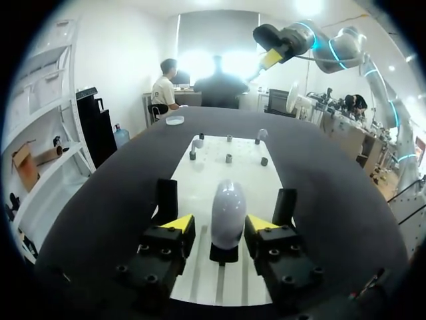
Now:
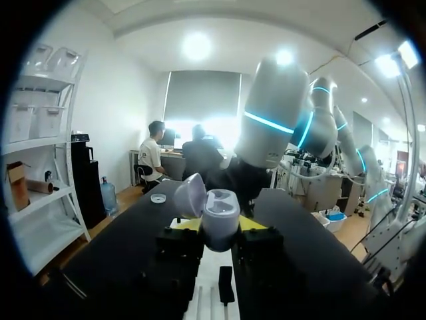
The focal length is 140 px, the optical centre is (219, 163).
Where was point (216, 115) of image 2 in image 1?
[234, 52]
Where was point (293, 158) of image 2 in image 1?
[316, 102]
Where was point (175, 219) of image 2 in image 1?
[196, 136]
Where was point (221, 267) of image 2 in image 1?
[278, 193]
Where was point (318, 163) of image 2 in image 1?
[342, 112]
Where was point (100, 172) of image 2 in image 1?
[112, 120]
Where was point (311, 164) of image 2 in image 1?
[335, 111]
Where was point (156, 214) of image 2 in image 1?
[172, 136]
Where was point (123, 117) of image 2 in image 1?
[132, 63]
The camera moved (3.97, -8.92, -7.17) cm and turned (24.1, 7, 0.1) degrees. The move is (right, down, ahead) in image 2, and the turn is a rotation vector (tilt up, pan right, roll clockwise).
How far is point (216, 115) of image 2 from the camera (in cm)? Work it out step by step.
In image 1: (234, 52)
Lens distortion: too large to triangulate
Depth: about 271.5 cm
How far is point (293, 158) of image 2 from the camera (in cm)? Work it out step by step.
In image 1: (316, 102)
Lens distortion: too large to triangulate
Depth: about 227.1 cm
